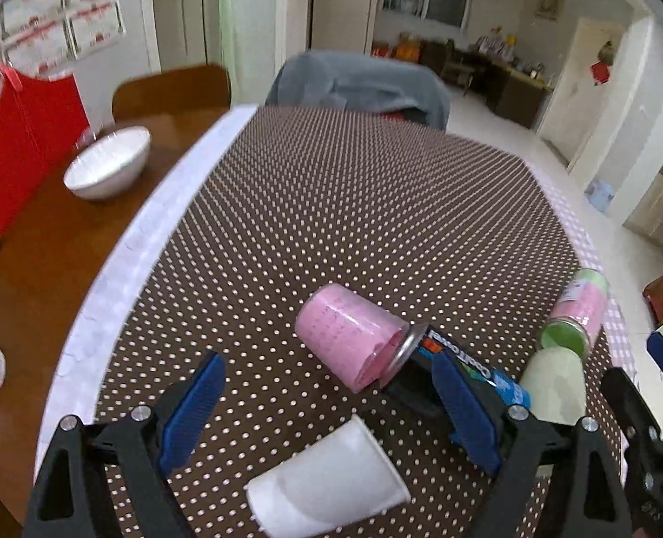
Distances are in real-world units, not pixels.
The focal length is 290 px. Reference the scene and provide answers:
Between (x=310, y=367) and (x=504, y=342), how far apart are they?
0.659ft

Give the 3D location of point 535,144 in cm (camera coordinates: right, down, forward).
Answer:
(242.8, -150.2, 252.4)

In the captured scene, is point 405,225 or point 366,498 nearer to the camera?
point 366,498

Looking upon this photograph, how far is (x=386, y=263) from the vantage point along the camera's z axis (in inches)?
11.90

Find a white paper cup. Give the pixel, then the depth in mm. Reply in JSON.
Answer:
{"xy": [325, 481], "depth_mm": 129}

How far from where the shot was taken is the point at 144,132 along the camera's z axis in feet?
1.21

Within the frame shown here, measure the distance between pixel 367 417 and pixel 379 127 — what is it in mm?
505

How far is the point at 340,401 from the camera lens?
21.3cm

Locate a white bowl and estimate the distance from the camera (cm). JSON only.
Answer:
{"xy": [109, 163], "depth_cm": 36.8}

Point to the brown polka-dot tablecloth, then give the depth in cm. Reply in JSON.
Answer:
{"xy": [348, 207], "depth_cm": 35.1}

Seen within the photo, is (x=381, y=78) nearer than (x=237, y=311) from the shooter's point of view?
No

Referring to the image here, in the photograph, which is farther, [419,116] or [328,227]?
[419,116]

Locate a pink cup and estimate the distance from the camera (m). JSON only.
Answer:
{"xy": [348, 332], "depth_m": 0.192}

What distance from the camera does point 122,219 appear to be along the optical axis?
315 millimetres

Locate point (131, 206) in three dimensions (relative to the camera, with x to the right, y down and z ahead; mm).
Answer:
(-287, -92, 332)

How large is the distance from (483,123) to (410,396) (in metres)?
3.30

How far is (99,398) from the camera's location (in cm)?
18.1

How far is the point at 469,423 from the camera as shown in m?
0.08

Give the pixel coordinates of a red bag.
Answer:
[14, 147]

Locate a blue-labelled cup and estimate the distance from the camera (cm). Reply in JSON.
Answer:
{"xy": [474, 360], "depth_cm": 17.9}

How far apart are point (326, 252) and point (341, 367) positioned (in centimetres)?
14.4

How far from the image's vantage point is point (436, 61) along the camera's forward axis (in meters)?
3.17

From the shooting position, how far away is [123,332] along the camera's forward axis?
22.5cm
